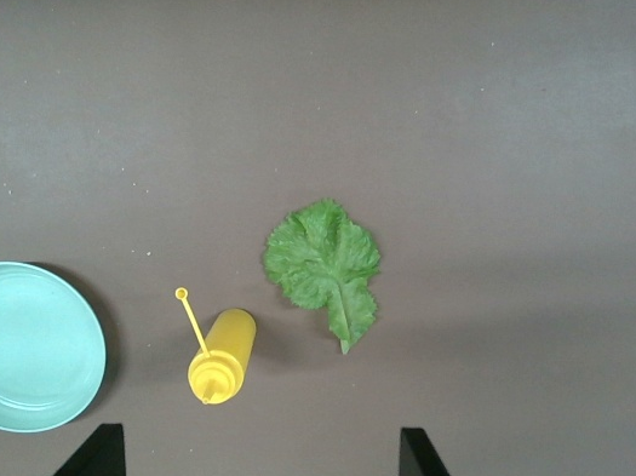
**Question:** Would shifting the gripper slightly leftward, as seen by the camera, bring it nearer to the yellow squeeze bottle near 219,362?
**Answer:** yes

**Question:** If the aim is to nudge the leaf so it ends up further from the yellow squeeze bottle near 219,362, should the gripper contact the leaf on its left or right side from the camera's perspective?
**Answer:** left

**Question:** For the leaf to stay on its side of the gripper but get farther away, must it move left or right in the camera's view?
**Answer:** right

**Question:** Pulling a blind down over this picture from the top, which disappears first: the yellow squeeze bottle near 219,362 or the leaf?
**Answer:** the leaf

